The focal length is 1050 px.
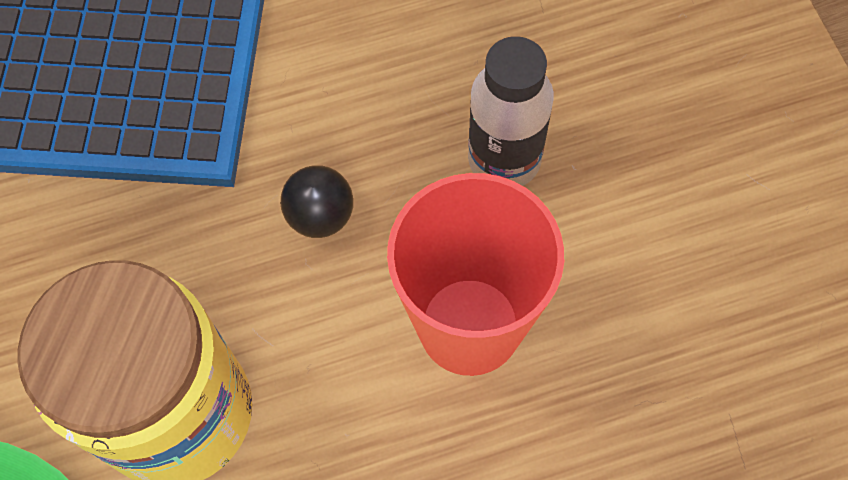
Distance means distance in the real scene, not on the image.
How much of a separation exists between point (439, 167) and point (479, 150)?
0.04 m

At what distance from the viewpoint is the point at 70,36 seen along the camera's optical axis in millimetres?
622

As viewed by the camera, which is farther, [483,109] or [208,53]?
[208,53]

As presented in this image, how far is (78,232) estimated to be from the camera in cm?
58.9

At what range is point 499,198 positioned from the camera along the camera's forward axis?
19.31 inches

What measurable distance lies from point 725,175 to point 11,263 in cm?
40.4

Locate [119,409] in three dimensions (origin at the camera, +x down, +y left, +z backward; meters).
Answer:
(0.068, 0.122, -0.422)

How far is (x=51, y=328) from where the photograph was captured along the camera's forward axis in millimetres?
435

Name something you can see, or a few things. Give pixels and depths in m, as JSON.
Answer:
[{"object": "bottle", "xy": [510, 111], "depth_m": 0.522}, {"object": "cup", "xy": [474, 268], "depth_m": 0.557}]

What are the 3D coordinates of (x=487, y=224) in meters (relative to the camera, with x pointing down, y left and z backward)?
(-0.008, -0.031, -0.514)

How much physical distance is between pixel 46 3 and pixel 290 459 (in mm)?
312

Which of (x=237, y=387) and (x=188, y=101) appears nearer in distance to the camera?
(x=237, y=387)

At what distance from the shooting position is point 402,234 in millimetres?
479

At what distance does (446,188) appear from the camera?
1.583 ft

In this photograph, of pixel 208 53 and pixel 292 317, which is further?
pixel 208 53

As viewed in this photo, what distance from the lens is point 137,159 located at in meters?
0.59

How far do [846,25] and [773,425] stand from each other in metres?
1.23

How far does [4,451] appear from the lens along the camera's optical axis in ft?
1.72
